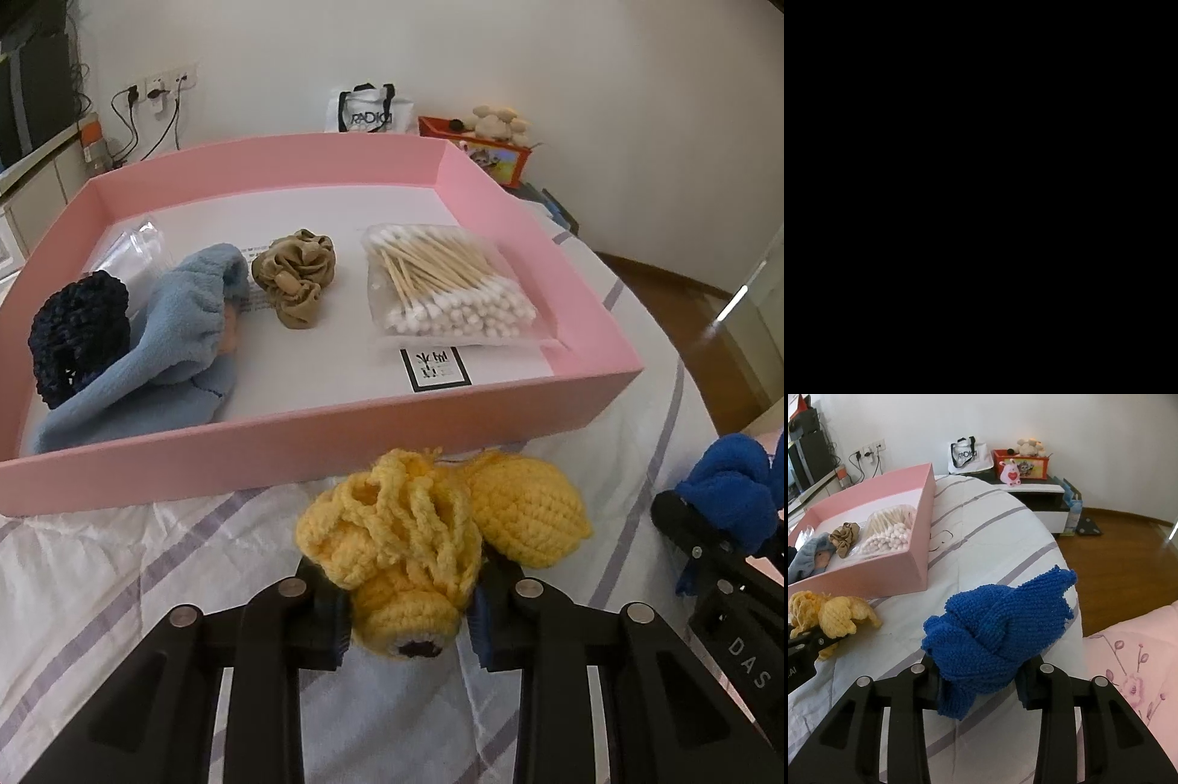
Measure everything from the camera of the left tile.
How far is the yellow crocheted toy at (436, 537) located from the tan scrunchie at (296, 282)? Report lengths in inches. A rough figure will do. About 6 in.
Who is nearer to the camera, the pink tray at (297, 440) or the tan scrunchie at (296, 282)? The pink tray.
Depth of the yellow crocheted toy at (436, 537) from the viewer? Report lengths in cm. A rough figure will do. About 8 cm.
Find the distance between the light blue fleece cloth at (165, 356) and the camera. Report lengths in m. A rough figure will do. About 0.13 m.
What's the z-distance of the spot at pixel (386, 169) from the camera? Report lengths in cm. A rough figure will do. About 30 cm.
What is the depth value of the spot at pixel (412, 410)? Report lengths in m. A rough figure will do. About 0.13 m.
